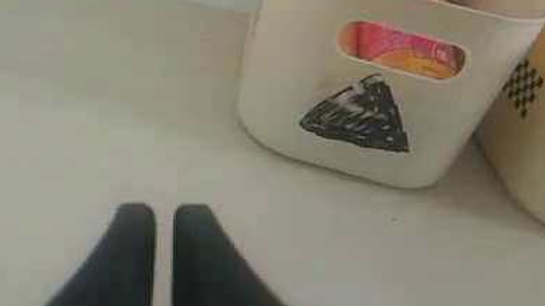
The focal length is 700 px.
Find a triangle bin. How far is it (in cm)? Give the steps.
Location: (284, 87)
Edges: (259, 7), (511, 74)
Apparent size = √((511 − 259)² + (74 − 7)²) = 261 px
Real size ≈ 16.4 cm
Depth = focal length × real size ÷ apparent size = 700 × 16.4 ÷ 261 = 44.0 cm
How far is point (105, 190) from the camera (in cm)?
41.6
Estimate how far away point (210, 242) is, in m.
0.10
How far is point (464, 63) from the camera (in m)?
0.44
